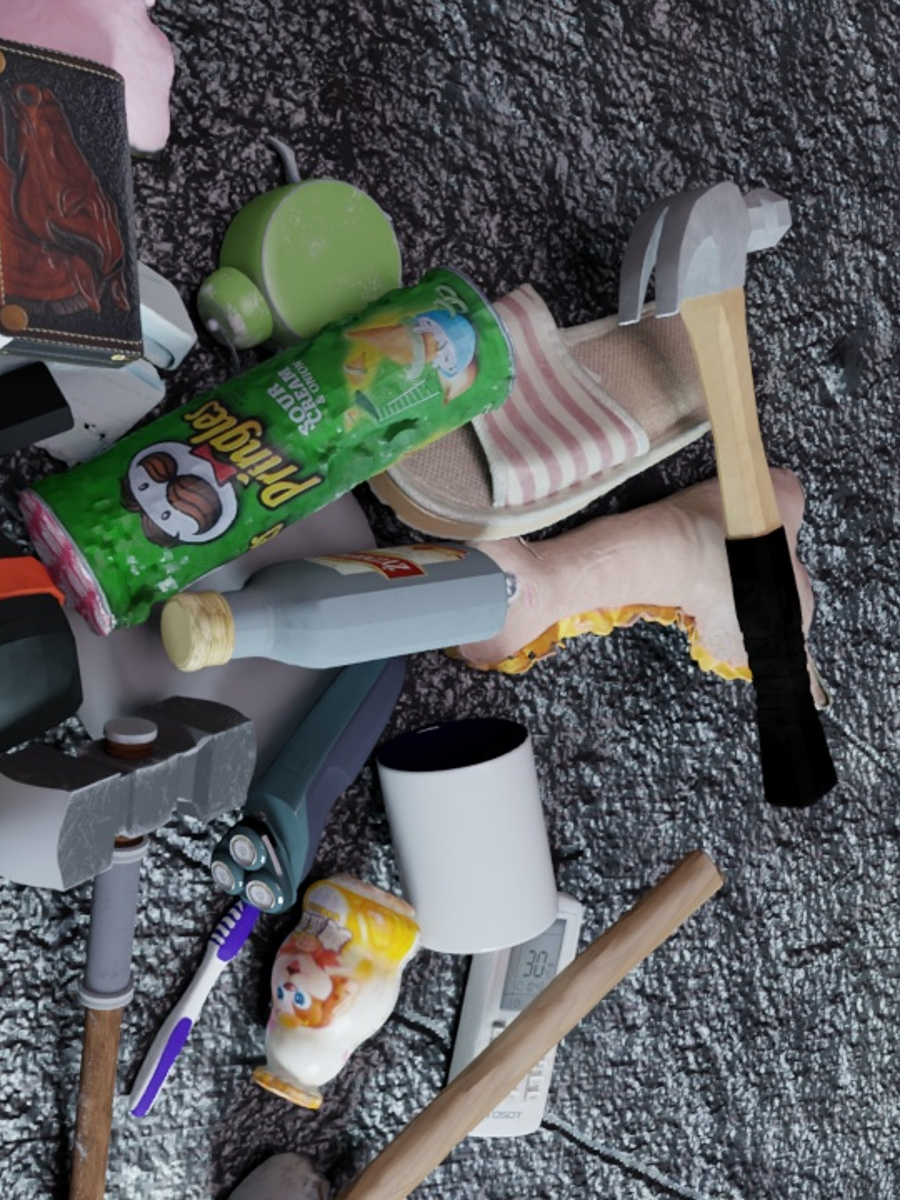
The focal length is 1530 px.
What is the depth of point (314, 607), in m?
0.688
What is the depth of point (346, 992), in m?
0.720
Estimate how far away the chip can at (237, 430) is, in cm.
67.1
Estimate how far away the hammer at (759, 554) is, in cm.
80.4
